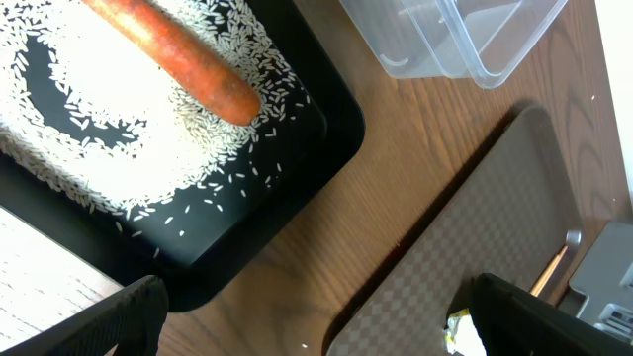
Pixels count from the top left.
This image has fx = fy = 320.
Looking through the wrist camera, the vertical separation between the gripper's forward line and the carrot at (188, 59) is fifty-three millimetres up.
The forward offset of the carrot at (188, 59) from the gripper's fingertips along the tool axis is one hundred twenty-five millimetres.
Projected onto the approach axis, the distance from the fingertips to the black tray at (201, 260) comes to one hundred eleven millimetres.
